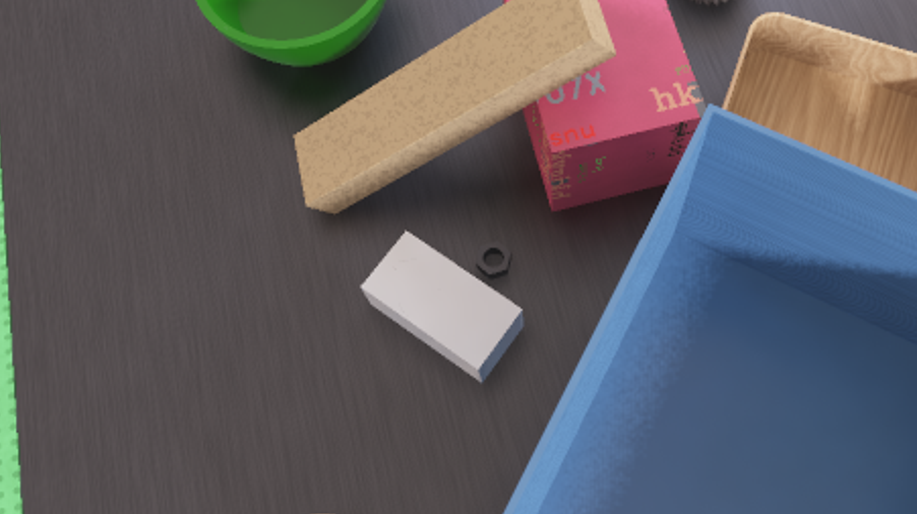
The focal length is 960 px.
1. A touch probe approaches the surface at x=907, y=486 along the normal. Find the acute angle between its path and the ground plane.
roughly 90 degrees
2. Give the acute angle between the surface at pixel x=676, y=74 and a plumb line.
roughly 90 degrees
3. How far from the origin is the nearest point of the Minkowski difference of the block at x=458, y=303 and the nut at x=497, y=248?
roughly 1 cm
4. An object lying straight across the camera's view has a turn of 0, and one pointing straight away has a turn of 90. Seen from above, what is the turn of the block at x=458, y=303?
roughly 37 degrees
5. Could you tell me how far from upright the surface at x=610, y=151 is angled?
roughly 0 degrees
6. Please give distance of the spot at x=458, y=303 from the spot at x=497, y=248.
roughly 4 cm
